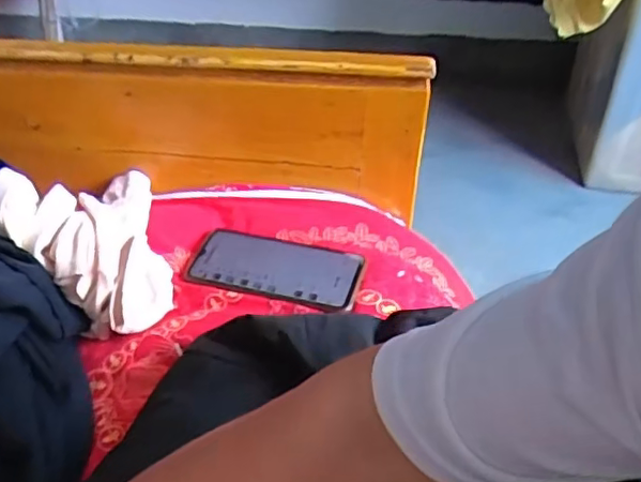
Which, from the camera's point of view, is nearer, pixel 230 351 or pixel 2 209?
pixel 230 351

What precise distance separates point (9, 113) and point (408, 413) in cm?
54.5

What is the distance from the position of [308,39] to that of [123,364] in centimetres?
189.3

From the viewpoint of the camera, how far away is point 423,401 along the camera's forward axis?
307 millimetres

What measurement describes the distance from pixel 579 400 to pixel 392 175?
418mm

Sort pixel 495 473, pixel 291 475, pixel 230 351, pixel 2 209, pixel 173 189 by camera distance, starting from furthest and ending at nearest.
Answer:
1. pixel 173 189
2. pixel 2 209
3. pixel 230 351
4. pixel 291 475
5. pixel 495 473

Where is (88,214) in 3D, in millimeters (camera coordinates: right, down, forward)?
(-219, -25, 599)

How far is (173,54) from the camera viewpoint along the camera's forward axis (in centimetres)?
60.9

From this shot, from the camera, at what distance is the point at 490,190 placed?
5.446 feet

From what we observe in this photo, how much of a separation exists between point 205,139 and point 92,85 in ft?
0.398

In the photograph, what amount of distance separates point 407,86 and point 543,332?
0.373 meters

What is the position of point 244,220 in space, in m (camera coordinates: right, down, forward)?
(-0.079, -0.021, 0.663)

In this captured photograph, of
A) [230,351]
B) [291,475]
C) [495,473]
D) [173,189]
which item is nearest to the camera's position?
[495,473]

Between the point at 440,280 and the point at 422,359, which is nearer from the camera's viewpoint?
the point at 422,359

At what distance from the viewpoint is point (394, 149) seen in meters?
0.646

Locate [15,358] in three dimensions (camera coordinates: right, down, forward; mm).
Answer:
(-242, 93, 495)

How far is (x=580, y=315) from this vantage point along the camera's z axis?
0.271 m

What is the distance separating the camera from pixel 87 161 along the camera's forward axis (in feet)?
2.283

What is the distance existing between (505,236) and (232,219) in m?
1.024

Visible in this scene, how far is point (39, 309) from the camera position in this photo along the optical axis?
53.3cm

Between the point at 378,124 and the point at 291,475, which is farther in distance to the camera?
the point at 378,124

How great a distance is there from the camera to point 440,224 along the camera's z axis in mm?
1560

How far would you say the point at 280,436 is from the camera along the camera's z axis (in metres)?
0.343
